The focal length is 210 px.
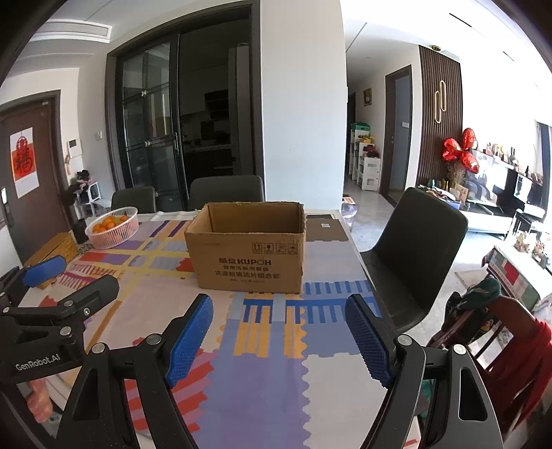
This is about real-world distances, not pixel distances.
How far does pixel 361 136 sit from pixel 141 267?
13.802ft

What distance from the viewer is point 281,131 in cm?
138.0

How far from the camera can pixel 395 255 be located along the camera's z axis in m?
0.795

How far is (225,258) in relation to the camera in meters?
0.408

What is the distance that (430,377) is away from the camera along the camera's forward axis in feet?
0.201

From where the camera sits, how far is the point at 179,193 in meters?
1.791

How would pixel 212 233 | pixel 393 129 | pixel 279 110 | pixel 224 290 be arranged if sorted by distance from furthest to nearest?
pixel 393 129, pixel 279 110, pixel 224 290, pixel 212 233

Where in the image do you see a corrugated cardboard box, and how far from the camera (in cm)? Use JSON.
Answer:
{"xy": [247, 247], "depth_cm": 38.9}

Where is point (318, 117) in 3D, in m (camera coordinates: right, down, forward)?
(0.277, -0.850, 1.316)

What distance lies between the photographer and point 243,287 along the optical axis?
0.449 metres

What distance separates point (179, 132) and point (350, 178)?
356.0 centimetres

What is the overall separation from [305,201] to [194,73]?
1.556 metres

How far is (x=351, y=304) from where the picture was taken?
4.41 inches

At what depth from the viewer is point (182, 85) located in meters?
1.420

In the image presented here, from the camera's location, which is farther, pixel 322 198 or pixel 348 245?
pixel 322 198

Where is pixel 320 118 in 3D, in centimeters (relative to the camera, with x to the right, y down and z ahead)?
(29.0, -84.6, 131.8)

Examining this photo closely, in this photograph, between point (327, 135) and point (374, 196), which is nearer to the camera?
point (327, 135)

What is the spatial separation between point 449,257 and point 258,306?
2.042 feet
